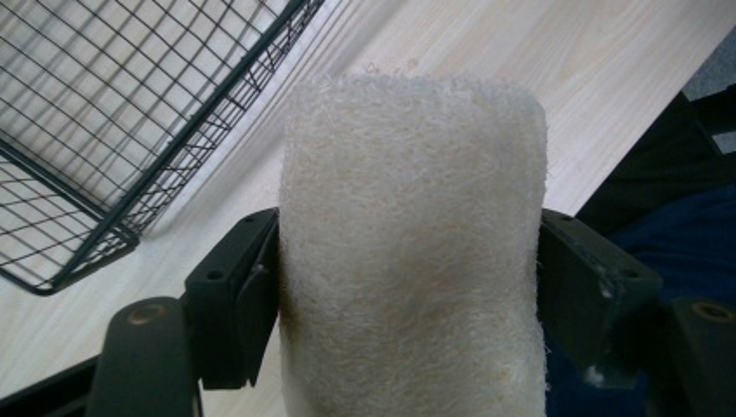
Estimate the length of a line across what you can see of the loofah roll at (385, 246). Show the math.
True span ≈ 5.2 cm
Endpoints: (282, 246), (535, 246)
Span in pixels = 535 - 282 = 253 px
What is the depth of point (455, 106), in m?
0.066
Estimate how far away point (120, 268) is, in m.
0.217
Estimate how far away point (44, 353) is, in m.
0.217
